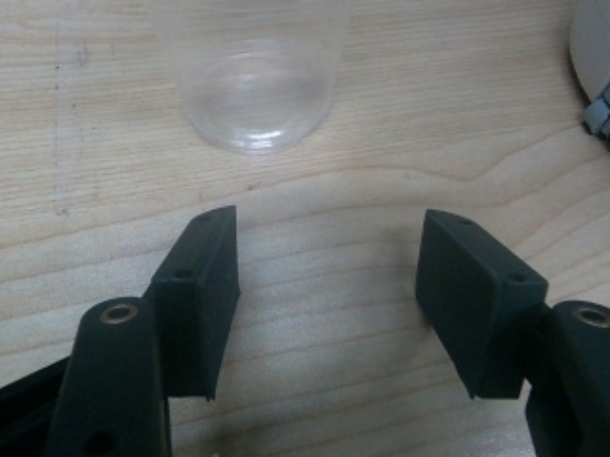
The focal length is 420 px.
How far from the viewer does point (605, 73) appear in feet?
0.430

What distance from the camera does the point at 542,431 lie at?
66 mm

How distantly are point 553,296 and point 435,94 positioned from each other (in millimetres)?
76

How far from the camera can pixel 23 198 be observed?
0.119m

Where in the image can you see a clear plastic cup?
(254, 86)

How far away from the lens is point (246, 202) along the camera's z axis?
0.121 metres

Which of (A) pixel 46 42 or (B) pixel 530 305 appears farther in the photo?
(A) pixel 46 42

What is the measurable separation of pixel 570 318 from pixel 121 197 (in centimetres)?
11.3

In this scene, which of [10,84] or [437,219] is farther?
[10,84]

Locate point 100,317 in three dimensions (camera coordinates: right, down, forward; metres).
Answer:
(-0.032, 0.014, 0.064)

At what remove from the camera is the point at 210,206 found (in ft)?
0.394

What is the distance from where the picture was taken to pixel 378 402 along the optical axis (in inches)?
3.78

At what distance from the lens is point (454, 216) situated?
0.092 metres

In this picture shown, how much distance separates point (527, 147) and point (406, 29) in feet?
0.219

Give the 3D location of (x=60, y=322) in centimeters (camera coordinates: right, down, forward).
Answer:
(-6.2, 2.4, 10.2)

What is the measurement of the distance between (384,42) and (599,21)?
0.226 ft

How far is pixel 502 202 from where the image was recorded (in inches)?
4.91
